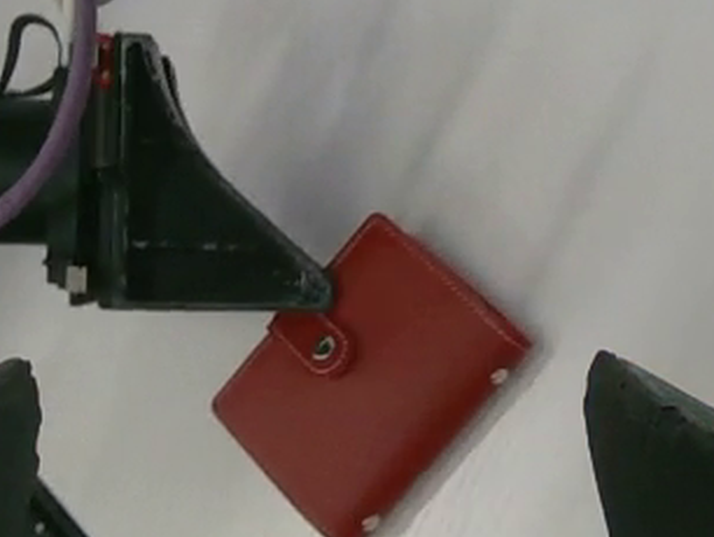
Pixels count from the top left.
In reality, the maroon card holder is 10.7 cm wide.
